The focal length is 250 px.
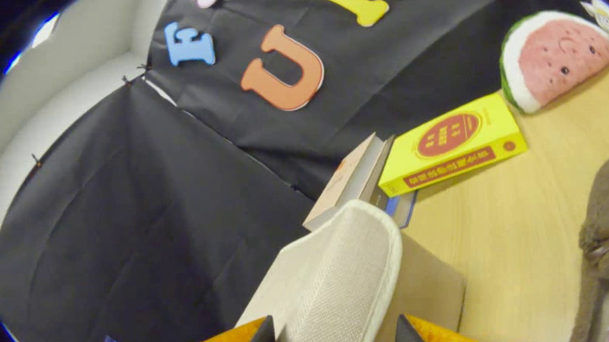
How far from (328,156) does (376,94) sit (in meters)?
0.347

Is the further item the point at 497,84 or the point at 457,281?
the point at 497,84

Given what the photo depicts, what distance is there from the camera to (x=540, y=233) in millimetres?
159

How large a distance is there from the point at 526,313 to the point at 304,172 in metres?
0.977

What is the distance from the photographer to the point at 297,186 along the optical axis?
1.128 m

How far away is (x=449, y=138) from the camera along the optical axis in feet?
1.241

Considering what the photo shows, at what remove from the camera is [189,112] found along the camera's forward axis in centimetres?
123.5

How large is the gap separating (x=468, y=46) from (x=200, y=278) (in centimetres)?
127.3

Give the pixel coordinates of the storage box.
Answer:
[373, 329]

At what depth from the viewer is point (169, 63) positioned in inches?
44.83

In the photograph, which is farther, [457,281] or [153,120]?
[153,120]

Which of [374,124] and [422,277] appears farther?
[374,124]

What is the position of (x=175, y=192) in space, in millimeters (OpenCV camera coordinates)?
(-578, 83, 1004)

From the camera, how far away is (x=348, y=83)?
29.59 inches

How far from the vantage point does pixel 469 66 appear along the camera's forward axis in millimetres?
510

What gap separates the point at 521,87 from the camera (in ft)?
0.839

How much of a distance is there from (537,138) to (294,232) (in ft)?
3.061

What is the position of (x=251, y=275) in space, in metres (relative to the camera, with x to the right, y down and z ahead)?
(-0.226, 0.466, 0.898)
